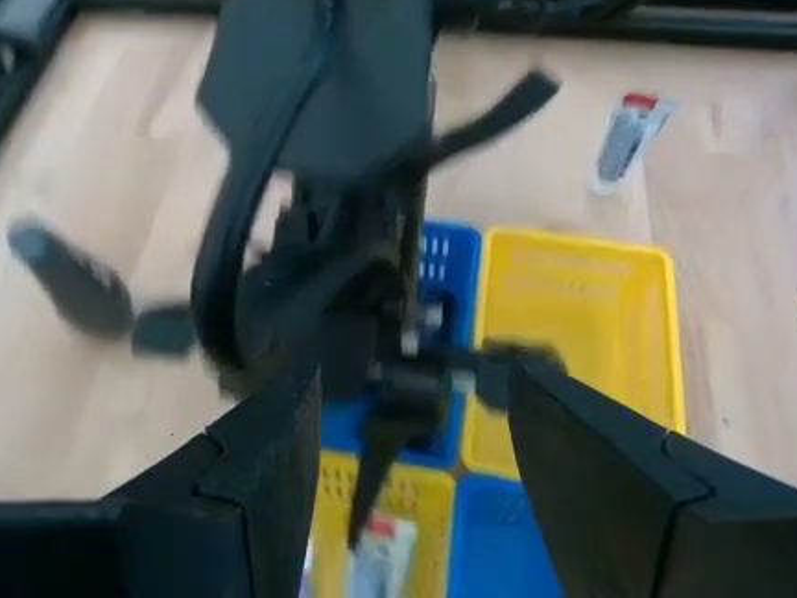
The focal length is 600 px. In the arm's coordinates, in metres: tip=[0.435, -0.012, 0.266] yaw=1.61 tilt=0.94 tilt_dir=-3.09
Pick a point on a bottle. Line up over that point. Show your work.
Bottle: pixel (85, 287)
Where the gripper would land: (385, 574)
Offset right in the picture: about -0.175 m
Offset up in the picture: about 0.146 m
Picture right, in the arm's axes = (cos(yaw), sin(yaw)) = (cos(1.61), sin(1.61)) = (-0.039, 0.999)
Picture up, in the arm's axes = (-sin(yaw), cos(yaw)) = (-0.999, -0.039)
Move = offset right * picture right + offset up * picture up = -0.175 * (-0.039, 0.999) + 0.146 * (-0.999, -0.039) = (-0.139, -0.181) m
Target = tip + move = (0.435, -0.012) + (-0.139, -0.181) = (0.296, -0.193) m
Length of the move = sqrt((-0.139)^2 + (-0.181)^2) = 0.228 m
Lined up before moving (within 0.02 m)? 0.228 >= 0.02, so no
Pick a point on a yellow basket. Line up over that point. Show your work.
Yellow basket: pixel (578, 292)
Where the gripper would land: (385, 574)
Offset right in the picture: about 0.133 m
Offset up in the picture: about 0.164 m
Picture right, in the arm's axes = (cos(yaw), sin(yaw)) = (cos(1.61), sin(1.61)) = (-0.039, 0.999)
Picture up, in the arm's axes = (-sin(yaw), cos(yaw)) = (-0.999, -0.039)
Move = offset right * picture right + offset up * picture up = 0.133 * (-0.039, 0.999) + 0.164 * (-0.999, -0.039) = (-0.169, 0.126) m
Target = tip + move = (0.435, -0.012) + (-0.169, 0.126) = (0.266, 0.114) m
Length of the move = sqrt((-0.169)^2 + 0.126^2) = 0.211 m
Lined up before moving (within 0.02 m)? 0.211 >= 0.02, so no
